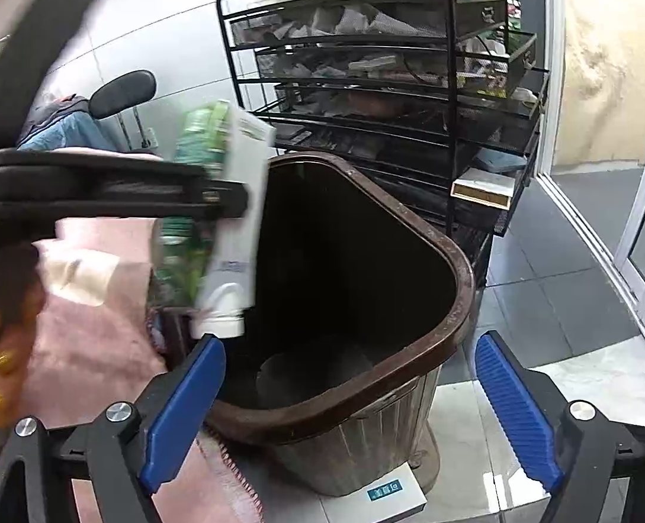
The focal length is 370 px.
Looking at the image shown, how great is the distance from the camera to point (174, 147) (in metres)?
1.342

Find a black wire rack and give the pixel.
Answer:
[379, 55]

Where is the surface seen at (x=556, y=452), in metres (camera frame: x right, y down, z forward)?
(0.052, 0.045, 0.062)

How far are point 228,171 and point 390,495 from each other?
417 millimetres

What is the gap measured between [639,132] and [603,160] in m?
0.262

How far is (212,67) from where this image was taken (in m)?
1.139

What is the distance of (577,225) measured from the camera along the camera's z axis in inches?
43.30

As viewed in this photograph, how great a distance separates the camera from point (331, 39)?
0.499 m

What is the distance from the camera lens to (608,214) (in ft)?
3.610

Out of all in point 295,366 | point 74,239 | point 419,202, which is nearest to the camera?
point 74,239

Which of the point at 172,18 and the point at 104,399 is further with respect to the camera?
the point at 172,18

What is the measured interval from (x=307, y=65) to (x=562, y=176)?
1.352 meters

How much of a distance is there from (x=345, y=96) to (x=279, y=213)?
1.038 ft

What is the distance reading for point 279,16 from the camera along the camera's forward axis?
0.548 metres

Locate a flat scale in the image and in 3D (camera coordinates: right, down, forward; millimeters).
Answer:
(385,499), at (72, 299, 379)

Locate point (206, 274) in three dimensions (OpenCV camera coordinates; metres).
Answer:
(-0.059, 0.007, 0.180)

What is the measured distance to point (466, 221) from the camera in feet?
1.821

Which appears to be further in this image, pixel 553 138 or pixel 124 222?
pixel 553 138

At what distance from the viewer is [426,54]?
0.442m
